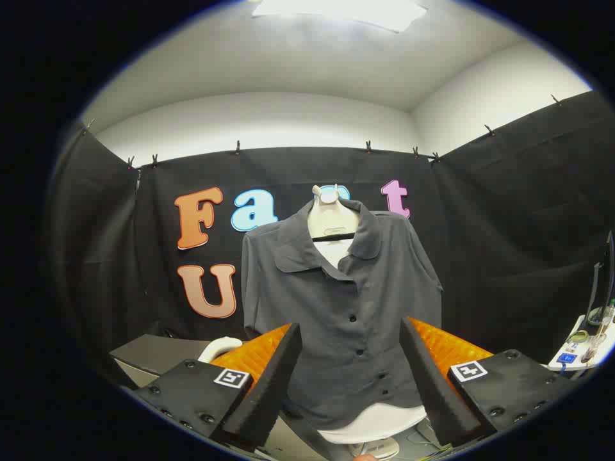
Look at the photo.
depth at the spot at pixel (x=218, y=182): 118.5 centimetres
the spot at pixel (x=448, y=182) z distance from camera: 122.9 centimetres
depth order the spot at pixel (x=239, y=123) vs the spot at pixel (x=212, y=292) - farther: the spot at pixel (x=239, y=123)
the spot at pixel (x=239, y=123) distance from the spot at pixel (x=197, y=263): 143.9 centimetres
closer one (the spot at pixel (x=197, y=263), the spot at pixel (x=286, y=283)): the spot at pixel (x=286, y=283)
